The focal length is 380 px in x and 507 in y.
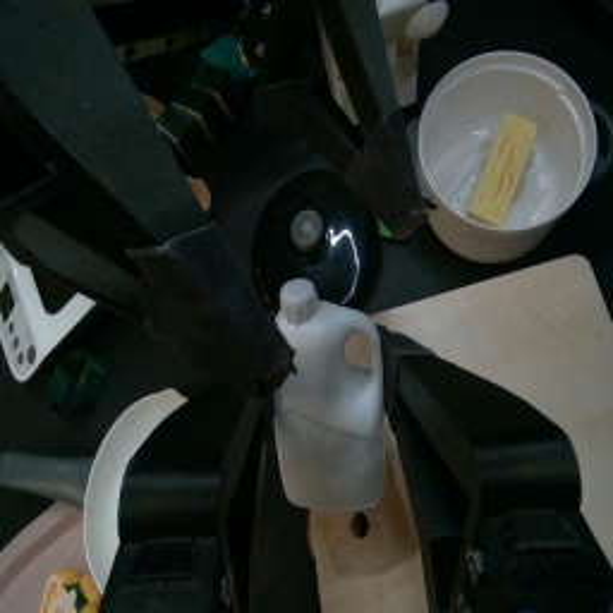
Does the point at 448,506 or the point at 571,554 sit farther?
the point at 448,506

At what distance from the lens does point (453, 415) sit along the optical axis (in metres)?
0.085

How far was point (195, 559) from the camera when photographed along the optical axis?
69 mm

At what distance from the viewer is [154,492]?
0.234 feet

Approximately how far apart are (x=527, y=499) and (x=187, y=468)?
66 millimetres

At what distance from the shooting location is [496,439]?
0.076 m

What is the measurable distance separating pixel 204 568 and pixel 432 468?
71mm

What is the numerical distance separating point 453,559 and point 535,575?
3.8cm

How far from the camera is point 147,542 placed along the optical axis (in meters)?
0.071

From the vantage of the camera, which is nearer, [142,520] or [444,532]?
[142,520]

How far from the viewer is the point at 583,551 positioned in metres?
0.068

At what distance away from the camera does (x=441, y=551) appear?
0.101 m

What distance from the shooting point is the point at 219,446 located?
0.260ft

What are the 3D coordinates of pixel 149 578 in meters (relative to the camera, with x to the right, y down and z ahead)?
(-0.028, 0.037, 0.067)

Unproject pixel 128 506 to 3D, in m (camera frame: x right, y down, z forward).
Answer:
(-0.034, 0.028, 0.071)
